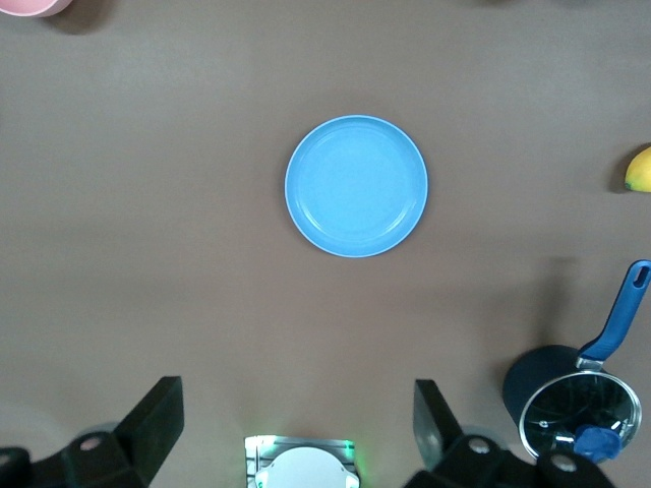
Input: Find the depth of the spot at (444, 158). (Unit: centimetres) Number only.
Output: 55.0
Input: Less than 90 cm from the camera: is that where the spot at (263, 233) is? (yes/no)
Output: yes
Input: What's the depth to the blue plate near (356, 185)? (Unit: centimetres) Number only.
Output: 55.7
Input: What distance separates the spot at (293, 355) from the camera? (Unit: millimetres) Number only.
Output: 644
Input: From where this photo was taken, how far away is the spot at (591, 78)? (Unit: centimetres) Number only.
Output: 51.6
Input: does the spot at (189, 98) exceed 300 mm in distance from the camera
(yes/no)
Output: yes
